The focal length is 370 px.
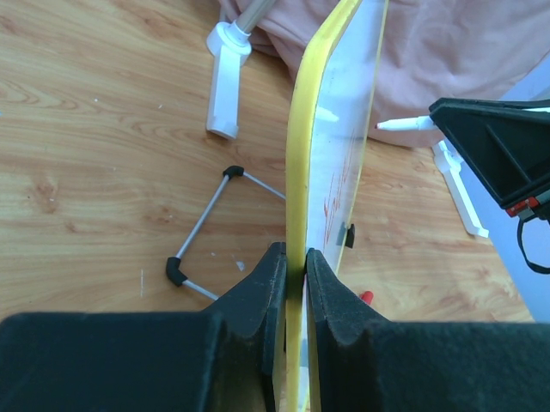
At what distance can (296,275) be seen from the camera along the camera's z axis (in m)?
0.123

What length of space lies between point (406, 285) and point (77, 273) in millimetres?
394

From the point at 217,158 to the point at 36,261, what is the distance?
0.667ft

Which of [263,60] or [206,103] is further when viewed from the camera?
[263,60]

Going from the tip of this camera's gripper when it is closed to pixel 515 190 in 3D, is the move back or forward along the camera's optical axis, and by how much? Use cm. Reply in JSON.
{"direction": "forward", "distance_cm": 9.5}

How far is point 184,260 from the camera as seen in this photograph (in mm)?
324

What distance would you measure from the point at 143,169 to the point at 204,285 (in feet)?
0.399

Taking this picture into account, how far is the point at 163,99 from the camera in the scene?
41.2 centimetres

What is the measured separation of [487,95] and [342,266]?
1.120 feet

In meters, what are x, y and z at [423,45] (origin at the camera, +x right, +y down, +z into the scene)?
(0.200, -0.216, 0.487)

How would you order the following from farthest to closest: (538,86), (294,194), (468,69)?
1. (538,86)
2. (468,69)
3. (294,194)

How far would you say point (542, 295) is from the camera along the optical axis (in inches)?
28.30

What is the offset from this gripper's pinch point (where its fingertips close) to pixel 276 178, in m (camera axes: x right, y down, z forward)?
(-0.006, -0.052, 0.301)

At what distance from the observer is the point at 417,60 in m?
0.502

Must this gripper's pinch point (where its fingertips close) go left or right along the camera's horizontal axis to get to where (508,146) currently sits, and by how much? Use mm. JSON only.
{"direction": "right", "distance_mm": 148}

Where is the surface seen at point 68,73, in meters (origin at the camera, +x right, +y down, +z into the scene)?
(-0.193, -0.124, 0.359)

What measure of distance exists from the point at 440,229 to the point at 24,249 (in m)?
0.595

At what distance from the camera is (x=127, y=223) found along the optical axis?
0.313 metres

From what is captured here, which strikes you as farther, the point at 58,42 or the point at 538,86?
the point at 538,86

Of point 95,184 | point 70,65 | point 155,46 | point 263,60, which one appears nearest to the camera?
point 95,184

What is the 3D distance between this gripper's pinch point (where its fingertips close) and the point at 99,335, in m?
0.117

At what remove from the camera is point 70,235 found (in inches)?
11.13

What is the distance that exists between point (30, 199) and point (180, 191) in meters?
0.121

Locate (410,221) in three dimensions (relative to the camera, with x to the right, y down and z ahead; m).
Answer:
(0.219, 0.026, 0.585)

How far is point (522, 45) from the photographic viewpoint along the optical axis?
462 mm

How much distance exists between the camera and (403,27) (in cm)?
46.8

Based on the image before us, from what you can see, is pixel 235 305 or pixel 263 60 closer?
pixel 235 305
